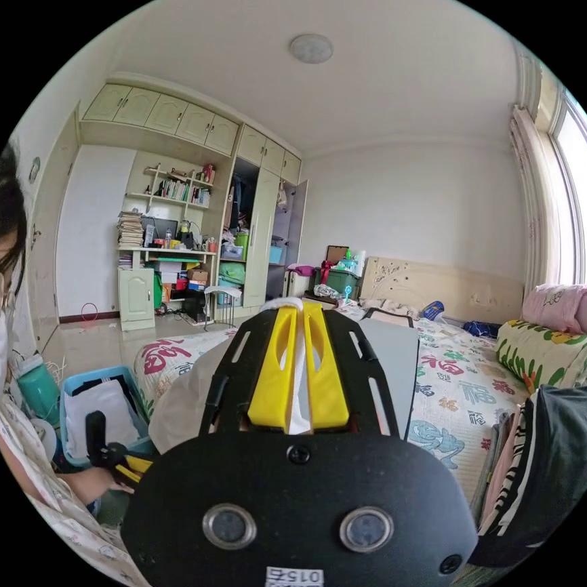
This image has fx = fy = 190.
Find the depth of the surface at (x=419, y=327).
249.3 cm

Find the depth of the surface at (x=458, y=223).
312.3 cm

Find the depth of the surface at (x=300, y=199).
568.1 cm

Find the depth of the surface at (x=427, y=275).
356.9 cm

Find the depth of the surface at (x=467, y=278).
301.6 cm

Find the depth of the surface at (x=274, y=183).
510.1 cm

